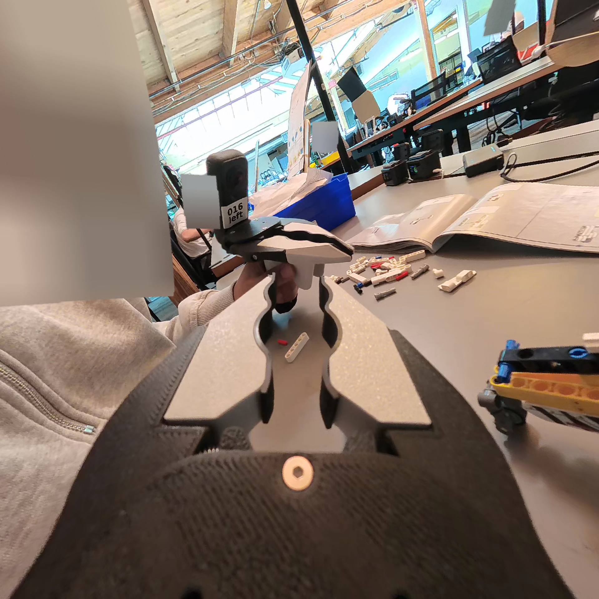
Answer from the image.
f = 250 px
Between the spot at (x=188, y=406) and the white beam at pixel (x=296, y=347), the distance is 21.2 cm.
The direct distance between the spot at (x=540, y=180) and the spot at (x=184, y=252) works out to 209.0 cm.
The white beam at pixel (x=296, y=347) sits 27.6 cm from the camera.
